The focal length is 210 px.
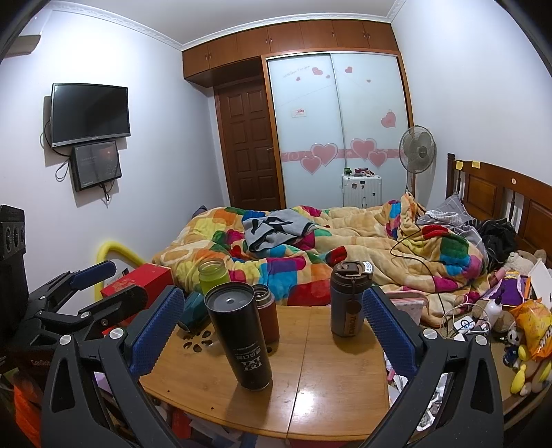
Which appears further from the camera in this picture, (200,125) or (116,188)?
(200,125)

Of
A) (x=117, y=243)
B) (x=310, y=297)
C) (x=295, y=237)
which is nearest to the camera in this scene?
(x=310, y=297)

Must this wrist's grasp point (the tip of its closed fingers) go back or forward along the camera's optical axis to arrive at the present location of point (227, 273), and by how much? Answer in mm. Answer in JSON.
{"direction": "forward", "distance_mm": 276}

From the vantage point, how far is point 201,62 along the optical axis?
1.887 meters

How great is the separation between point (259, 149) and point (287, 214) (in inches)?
76.78

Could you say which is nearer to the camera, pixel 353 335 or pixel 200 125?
pixel 353 335

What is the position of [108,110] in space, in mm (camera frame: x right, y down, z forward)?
(-1181, -865, 1021)

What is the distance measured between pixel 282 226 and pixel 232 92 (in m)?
2.537

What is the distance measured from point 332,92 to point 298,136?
0.637 m

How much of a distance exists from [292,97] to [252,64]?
0.716 metres

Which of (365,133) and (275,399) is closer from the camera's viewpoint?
(275,399)

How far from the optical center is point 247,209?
124.87 inches

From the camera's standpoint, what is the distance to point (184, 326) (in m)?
0.431

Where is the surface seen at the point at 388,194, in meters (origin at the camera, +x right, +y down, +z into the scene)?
(1.293, -0.383, 2.085)

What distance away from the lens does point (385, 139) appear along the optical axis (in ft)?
6.208

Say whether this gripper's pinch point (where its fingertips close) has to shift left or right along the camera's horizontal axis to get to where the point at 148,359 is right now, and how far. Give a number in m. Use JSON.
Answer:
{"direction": "left", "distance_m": 0.055}

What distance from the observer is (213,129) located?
9.192 feet

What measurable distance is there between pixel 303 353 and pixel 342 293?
0.147 meters

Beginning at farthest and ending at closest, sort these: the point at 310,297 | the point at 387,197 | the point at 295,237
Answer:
the point at 387,197 → the point at 295,237 → the point at 310,297

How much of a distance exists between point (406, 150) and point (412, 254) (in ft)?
3.756

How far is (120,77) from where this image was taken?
42.92 inches

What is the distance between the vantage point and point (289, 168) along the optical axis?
89.96 inches

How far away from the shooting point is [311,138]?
2.102 meters

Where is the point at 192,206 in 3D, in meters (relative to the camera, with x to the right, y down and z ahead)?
(-0.919, -0.259, 2.363)

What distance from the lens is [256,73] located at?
2284mm

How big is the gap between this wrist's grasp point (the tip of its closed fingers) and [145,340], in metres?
0.081

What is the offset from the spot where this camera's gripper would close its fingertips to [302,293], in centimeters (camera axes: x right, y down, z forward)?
(10.3, 17.8, 55.4)
